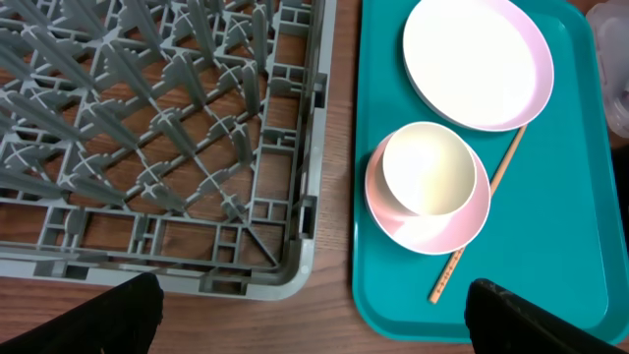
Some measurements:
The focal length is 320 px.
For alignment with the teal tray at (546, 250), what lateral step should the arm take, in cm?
25 centimeters to the right
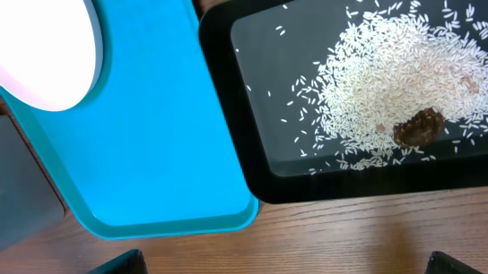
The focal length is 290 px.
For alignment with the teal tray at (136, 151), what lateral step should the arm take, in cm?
19 centimeters to the left
